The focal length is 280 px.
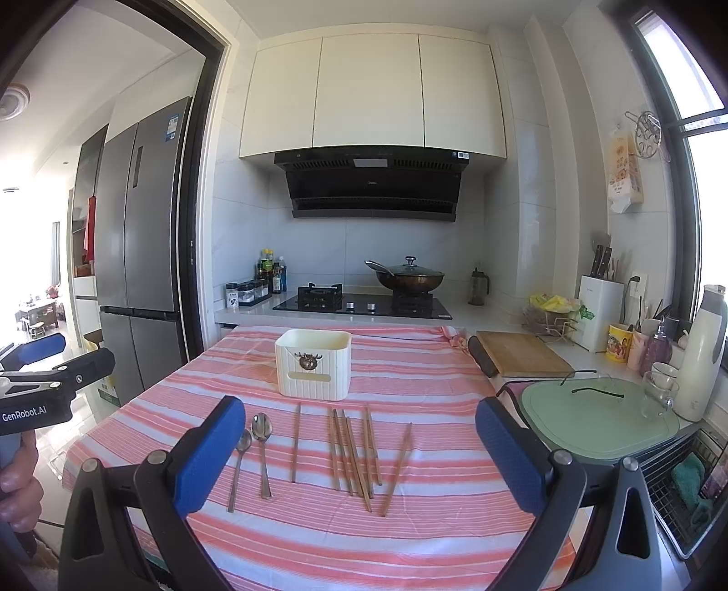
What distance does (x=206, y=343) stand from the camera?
3.517 feet

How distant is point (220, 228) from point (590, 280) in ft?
4.849

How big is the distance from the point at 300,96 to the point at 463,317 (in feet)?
4.228

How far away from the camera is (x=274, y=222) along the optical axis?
1.559m

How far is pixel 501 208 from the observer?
113.0 centimetres

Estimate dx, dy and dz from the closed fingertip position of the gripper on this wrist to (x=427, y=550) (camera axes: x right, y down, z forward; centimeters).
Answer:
(8.0, 24.7, 10.9)

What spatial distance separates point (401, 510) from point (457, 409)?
29.8cm

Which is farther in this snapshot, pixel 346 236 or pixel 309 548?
pixel 346 236

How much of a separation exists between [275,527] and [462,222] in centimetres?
156.1

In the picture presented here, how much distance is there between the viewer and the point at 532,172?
0.881 metres

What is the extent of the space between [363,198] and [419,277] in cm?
53.9

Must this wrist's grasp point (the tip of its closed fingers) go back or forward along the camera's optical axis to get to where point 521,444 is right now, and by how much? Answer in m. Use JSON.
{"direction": "back", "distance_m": 0.056}

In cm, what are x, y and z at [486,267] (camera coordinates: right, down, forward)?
(67.8, -25.2, 136.6)

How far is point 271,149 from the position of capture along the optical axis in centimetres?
109.9

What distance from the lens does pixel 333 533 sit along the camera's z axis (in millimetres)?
271

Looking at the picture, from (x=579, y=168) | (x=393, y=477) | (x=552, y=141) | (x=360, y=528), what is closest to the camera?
(x=360, y=528)

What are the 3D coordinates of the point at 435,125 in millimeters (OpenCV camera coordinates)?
(335, -829, 991)

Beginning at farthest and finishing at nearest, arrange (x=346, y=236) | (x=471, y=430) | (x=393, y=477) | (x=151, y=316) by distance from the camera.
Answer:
(x=346, y=236) → (x=151, y=316) → (x=471, y=430) → (x=393, y=477)

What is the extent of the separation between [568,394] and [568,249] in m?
0.692

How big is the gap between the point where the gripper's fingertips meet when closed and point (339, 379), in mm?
474

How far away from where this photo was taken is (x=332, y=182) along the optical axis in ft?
4.245

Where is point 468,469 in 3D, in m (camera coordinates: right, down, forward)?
(0.179, 0.254, 0.382)

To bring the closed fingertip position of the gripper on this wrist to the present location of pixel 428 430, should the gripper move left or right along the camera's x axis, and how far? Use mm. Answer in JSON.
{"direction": "right", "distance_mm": 132}

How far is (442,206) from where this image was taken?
132.0 cm

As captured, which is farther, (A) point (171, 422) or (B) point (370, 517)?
(A) point (171, 422)

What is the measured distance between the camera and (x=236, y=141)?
1073 mm
